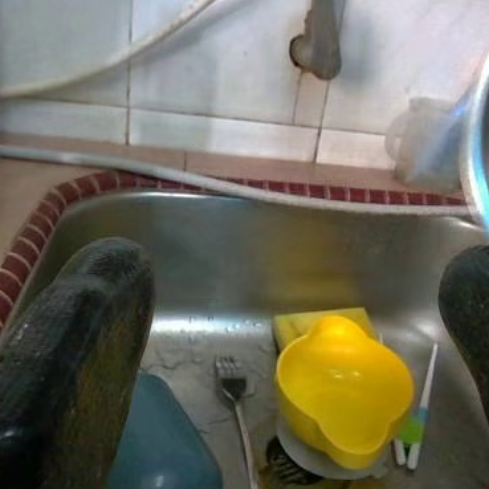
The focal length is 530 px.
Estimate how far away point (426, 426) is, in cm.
46.9
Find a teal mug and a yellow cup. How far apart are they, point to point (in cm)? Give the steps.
Teal mug: at (154, 477), depth ~ 31.0 cm
Yellow cup: at (341, 388), depth ~ 42.2 cm
Offset in the image plane ~ 12.7 cm
Depth offset = 42.2 - 31.0 = 11.2 cm
Distance = sqrt(offset in the image plane**2 + depth offset**2) = sqrt(12.7**2 + 11.2**2) = 16.9 cm
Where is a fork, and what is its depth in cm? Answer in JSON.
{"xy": [239, 423], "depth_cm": 43.7}
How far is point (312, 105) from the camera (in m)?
0.538
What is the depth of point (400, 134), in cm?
53.8
